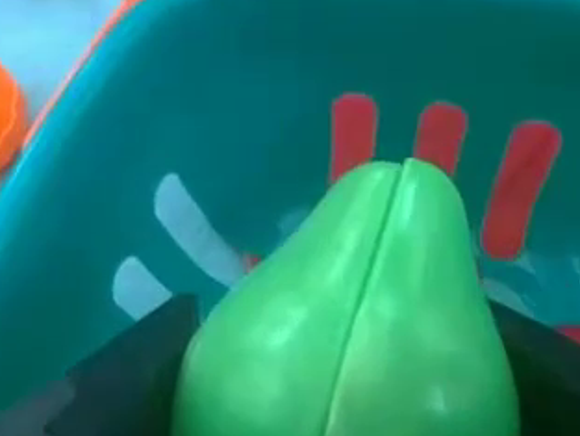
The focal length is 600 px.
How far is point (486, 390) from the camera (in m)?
0.08
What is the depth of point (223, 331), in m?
0.08
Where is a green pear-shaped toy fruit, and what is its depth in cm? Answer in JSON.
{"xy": [353, 377], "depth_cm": 7.5}
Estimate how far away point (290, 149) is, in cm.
19.7
